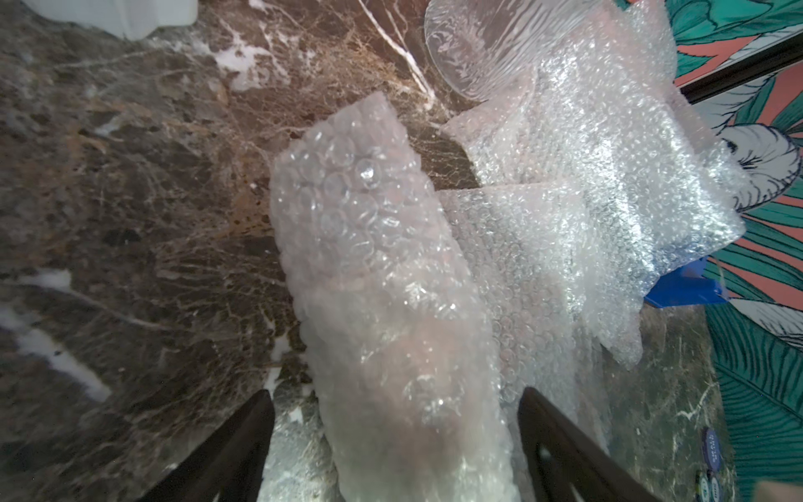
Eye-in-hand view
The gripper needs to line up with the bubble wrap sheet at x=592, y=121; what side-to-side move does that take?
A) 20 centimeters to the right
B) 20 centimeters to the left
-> A
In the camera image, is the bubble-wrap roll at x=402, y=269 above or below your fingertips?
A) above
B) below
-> A
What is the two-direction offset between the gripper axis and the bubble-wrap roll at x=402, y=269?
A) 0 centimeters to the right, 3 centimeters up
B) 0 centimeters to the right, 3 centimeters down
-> A
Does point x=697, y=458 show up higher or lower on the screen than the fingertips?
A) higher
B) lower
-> B
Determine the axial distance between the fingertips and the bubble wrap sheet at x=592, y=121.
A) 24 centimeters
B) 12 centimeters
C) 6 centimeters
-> A
